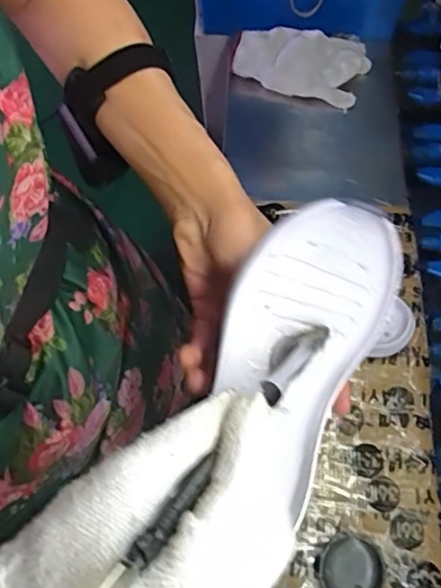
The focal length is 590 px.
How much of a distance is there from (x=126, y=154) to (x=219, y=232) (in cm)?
9.8

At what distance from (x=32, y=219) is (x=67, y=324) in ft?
0.311

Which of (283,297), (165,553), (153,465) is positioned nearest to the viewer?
(165,553)

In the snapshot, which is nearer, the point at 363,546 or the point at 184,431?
the point at 184,431

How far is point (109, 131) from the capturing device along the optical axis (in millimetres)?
412

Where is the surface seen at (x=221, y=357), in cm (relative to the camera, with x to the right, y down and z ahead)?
(0.2, 3.6, 34.6)

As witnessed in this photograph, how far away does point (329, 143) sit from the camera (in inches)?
30.62

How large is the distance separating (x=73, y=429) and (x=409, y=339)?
384 mm

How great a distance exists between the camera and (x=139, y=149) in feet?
1.307

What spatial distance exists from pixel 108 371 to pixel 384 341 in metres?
0.329

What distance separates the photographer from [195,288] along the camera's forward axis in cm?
39.8

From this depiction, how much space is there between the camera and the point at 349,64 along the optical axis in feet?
2.470

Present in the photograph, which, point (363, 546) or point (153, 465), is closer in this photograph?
point (153, 465)

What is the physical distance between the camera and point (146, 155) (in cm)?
39.6

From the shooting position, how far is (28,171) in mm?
310

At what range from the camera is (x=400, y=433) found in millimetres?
618

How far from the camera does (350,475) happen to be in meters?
0.608

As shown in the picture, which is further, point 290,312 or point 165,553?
point 290,312

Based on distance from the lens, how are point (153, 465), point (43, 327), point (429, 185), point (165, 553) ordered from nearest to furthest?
point (165, 553)
point (153, 465)
point (43, 327)
point (429, 185)

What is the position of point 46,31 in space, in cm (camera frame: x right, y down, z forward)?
(-12.1, -18.2, 40.2)

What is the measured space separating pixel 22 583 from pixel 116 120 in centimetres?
27.8

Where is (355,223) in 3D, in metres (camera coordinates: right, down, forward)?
(0.077, -0.040, 0.326)

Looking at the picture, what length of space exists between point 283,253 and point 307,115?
503mm
